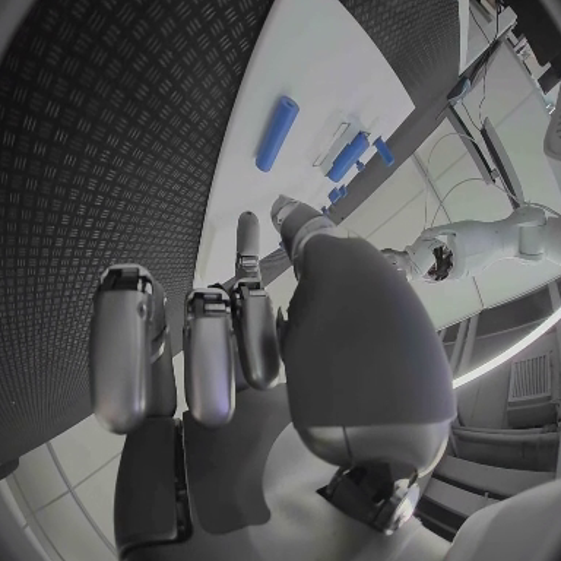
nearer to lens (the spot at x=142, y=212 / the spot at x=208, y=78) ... spot at x=208, y=78
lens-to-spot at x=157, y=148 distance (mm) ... 87
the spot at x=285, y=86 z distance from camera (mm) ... 103
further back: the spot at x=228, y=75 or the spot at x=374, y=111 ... spot at x=374, y=111
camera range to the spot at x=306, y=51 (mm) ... 86
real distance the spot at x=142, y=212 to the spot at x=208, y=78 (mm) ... 84
